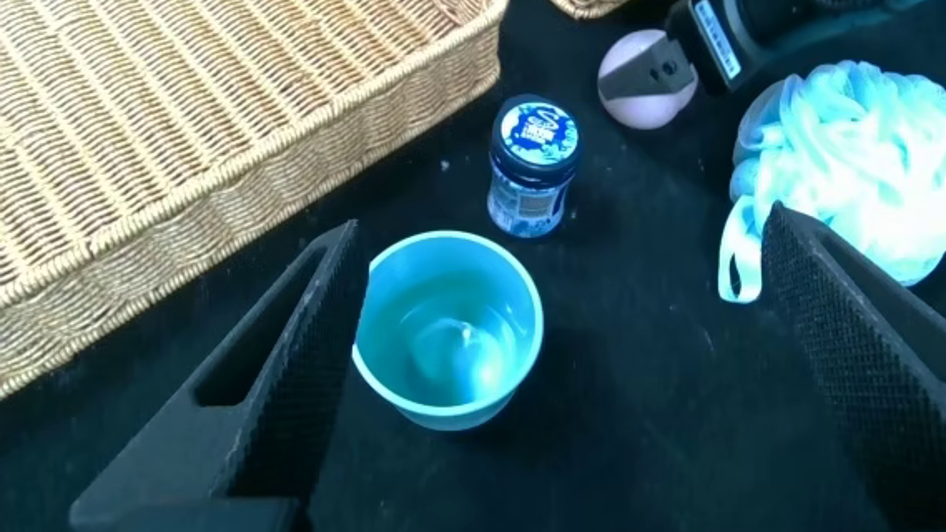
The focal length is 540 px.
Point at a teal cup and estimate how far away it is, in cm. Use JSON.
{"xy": [449, 339], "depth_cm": 30.4}
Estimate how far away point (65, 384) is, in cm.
28.3
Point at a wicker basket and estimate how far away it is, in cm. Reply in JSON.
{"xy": [220, 75], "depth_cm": 36.5}
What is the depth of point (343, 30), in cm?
39.2
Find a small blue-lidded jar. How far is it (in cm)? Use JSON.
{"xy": [534, 133], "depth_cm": 28.0}
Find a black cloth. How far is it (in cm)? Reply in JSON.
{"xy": [659, 441], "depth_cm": 29.4}
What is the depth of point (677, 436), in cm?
29.6
